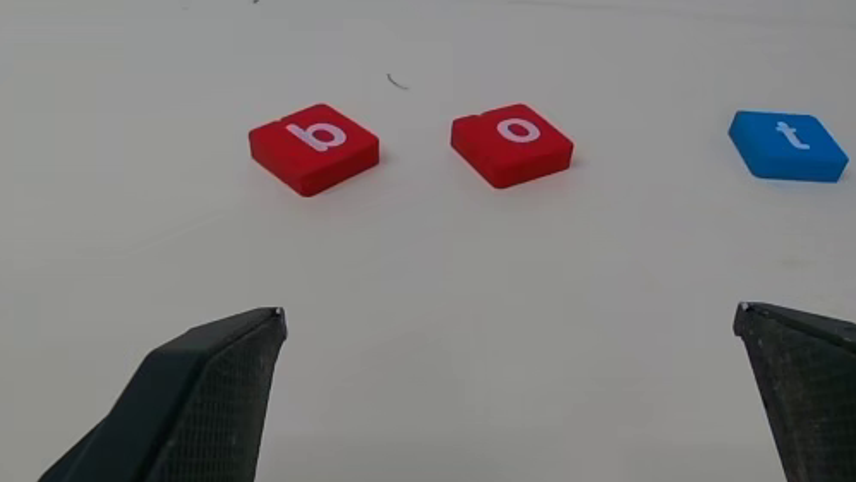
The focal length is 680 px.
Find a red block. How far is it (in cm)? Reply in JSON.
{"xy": [313, 150], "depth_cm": 22.3}
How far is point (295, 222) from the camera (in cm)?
21.5
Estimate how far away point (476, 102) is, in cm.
27.5
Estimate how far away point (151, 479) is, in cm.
6.1
